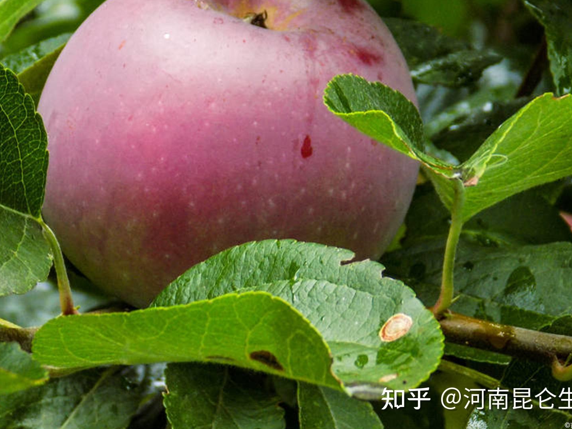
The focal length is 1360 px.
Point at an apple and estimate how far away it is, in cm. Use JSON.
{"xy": [219, 124], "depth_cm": 26.8}
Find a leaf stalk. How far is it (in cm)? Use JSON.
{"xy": [450, 251], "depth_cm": 26.1}
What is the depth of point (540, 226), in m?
0.324
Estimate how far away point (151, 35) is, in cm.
27.8
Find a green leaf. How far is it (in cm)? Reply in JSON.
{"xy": [192, 339], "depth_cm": 23.9}
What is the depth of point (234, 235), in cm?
27.4
